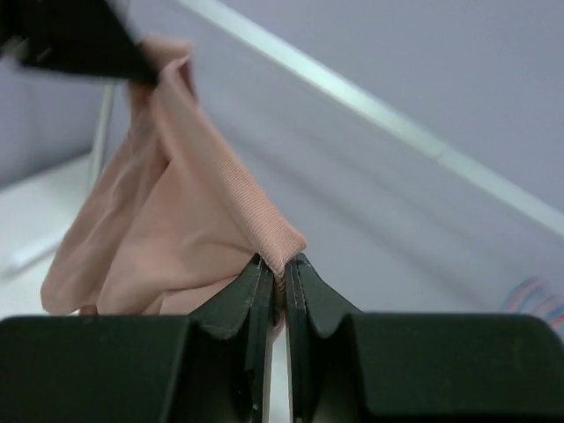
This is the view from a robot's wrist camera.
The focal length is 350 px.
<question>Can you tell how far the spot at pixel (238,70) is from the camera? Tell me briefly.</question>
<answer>The distance between the lens and the spot at pixel (238,70) is 653 mm.</answer>
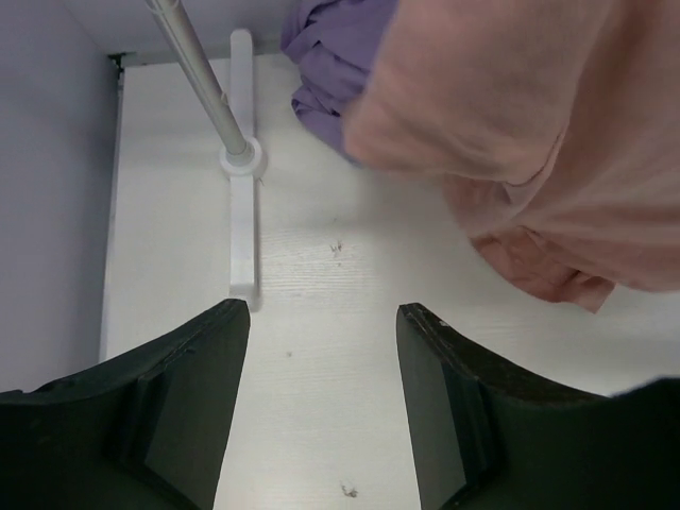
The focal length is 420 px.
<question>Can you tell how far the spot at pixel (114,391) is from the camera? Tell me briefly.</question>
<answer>The distance between the lens and the spot at pixel (114,391) is 64 mm.</answer>
